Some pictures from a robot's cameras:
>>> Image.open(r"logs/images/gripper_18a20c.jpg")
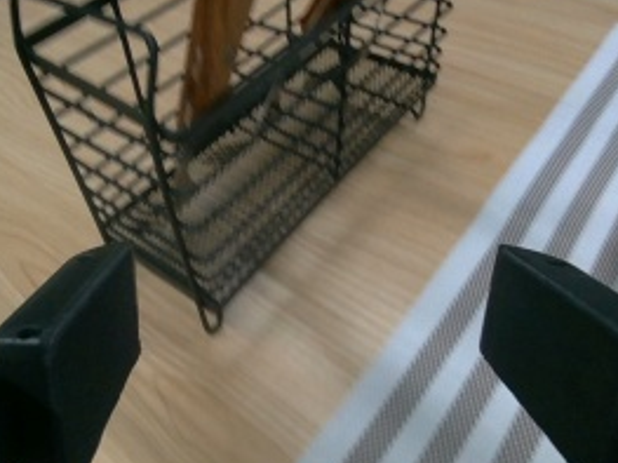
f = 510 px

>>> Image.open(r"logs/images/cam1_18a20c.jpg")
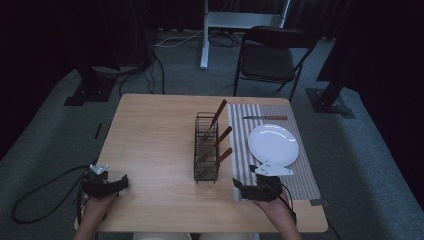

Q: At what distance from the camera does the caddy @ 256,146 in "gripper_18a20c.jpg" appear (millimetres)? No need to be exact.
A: About 324 mm
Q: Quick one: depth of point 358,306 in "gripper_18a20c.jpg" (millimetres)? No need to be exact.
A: About 248 mm
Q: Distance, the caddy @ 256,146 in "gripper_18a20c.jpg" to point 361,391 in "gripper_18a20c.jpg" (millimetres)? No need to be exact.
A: About 170 mm
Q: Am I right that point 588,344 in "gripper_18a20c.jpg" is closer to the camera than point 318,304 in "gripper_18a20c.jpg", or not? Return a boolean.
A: True
